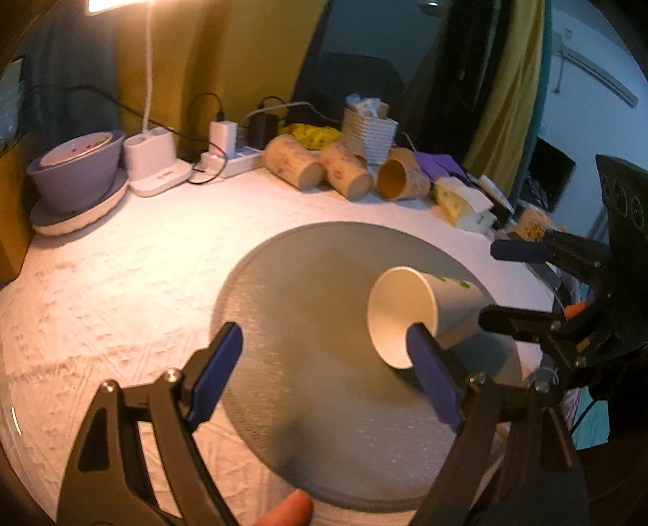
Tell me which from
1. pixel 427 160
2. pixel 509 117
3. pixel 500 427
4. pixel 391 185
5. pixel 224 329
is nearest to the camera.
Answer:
pixel 224 329

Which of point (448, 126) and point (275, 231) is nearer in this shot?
point (275, 231)

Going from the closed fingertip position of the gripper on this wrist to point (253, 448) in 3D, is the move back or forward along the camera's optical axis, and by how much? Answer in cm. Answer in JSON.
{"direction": "back", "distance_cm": 2.0}

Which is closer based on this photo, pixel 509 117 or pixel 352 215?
pixel 352 215

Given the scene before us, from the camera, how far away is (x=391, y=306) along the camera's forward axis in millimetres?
169

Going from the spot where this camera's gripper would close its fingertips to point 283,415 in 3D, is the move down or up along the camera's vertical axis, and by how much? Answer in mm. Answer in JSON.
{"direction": "down", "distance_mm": 61}

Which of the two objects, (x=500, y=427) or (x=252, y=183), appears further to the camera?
(x=252, y=183)

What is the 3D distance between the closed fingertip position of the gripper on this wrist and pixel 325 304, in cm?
7.9

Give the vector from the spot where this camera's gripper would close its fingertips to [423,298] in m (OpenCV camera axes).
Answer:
(0.062, -0.012, 0.011)

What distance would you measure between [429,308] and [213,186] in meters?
0.327

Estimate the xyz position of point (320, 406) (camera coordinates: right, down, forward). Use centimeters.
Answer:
(-0.1, 9.4, 14.1)

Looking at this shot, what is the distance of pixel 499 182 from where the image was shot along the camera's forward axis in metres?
0.917

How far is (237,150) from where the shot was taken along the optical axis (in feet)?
1.280

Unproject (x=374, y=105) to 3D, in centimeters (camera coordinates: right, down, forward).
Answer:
(11.8, -35.1, 46.9)

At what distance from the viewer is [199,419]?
0.204 ft

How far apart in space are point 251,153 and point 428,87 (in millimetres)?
1022

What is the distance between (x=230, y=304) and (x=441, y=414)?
16.6cm

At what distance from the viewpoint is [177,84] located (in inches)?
10.08

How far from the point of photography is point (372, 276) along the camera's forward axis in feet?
0.814

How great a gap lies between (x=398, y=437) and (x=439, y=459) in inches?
1.54

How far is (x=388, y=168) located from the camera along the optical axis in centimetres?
40.1

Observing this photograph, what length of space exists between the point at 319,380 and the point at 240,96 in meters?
0.450

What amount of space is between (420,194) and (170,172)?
42.1cm

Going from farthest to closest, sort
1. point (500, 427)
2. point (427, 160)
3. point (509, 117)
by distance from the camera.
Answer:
point (509, 117), point (427, 160), point (500, 427)

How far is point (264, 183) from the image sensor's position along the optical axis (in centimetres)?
36.7

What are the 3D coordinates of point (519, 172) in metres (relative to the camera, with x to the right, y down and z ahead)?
(0.945, -0.430, 0.849)

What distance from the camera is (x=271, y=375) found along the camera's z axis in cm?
15.1
